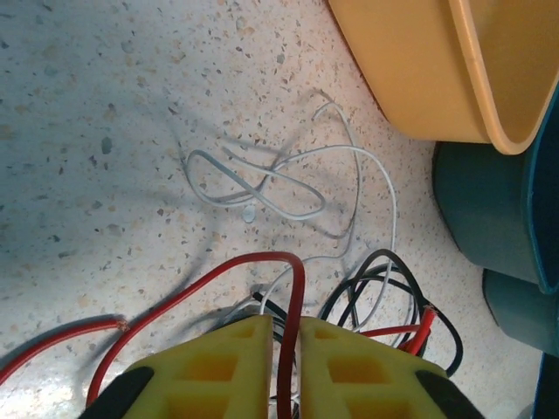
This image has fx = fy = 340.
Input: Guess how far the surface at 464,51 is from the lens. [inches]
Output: 5.1 inches.
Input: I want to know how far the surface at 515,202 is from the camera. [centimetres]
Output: 20.3 centimetres.
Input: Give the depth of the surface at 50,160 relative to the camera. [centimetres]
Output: 10.2 centimetres.
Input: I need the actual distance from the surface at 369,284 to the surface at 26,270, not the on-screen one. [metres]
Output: 0.179 metres.
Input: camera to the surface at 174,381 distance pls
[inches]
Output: 2.3 inches.
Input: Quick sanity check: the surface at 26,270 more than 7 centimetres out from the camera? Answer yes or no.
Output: Yes.
